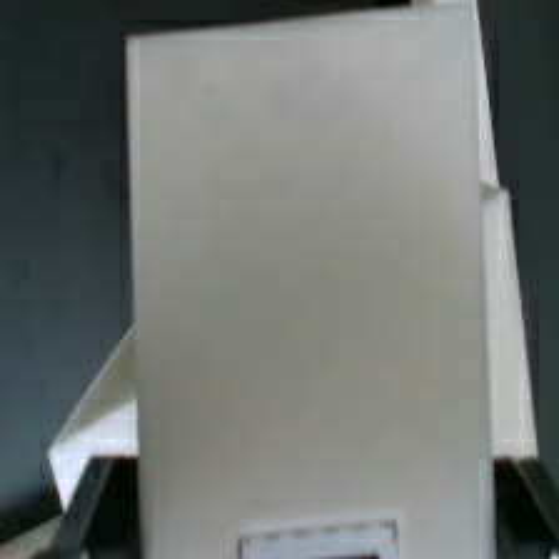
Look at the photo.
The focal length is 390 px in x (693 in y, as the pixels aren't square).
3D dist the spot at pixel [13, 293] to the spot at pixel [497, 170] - 283 mm
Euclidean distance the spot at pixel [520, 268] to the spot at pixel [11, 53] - 298 mm
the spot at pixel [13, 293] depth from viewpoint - 230 mm
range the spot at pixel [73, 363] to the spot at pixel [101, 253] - 42 mm
